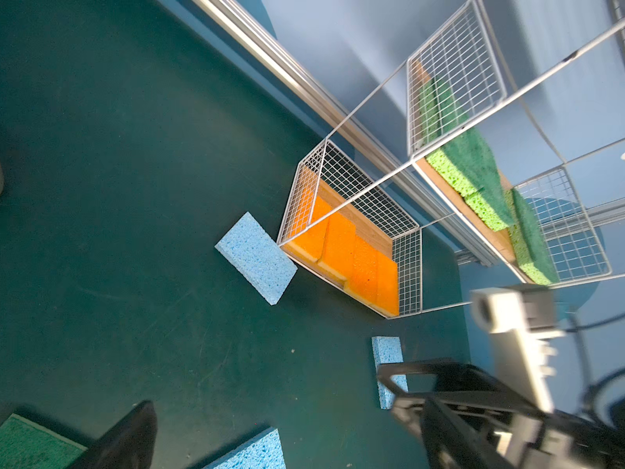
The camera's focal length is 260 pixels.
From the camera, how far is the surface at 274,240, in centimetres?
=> 40.4 centimetres
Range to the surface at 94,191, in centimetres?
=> 28.0 centimetres
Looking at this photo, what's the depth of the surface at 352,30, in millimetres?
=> 466 millimetres
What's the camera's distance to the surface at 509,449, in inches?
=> 7.0 inches
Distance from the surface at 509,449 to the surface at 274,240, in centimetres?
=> 32.0 centimetres
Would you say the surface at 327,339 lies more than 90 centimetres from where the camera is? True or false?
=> false
